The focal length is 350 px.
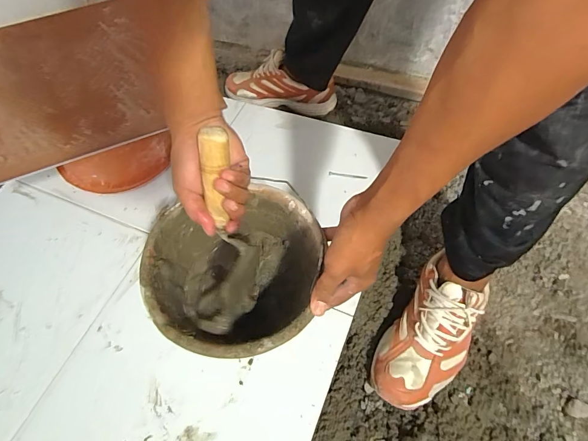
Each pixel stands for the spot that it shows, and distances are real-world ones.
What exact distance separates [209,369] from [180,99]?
15.82 inches

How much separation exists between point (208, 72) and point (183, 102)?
4.2cm

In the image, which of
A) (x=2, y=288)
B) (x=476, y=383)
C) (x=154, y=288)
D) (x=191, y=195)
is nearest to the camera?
(x=191, y=195)

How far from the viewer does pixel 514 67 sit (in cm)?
23.1

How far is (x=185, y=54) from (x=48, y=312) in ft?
1.704

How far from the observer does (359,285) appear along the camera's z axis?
408 millimetres

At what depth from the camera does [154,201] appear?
0.711m

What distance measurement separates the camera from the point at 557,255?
675mm

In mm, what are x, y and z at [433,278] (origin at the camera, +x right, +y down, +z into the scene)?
(205, 86, 530)

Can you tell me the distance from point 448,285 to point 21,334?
693 millimetres

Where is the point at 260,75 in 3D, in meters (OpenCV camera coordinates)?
(-0.083, -0.352, 0.843)

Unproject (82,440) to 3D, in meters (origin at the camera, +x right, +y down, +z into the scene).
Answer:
(-0.310, 0.321, 0.494)

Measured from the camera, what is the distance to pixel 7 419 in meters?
0.507

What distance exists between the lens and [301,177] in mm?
732

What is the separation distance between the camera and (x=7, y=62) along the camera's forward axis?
61.7 cm

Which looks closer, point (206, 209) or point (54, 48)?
point (206, 209)

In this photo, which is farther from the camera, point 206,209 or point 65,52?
point 65,52

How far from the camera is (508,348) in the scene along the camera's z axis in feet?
1.934

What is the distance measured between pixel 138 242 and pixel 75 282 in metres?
0.131

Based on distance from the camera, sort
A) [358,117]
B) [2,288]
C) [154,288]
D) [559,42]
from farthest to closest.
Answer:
[358,117] → [2,288] → [154,288] → [559,42]

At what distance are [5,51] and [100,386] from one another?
63.1cm

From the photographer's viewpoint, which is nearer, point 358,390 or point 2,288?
point 358,390

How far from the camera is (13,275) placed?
638 mm
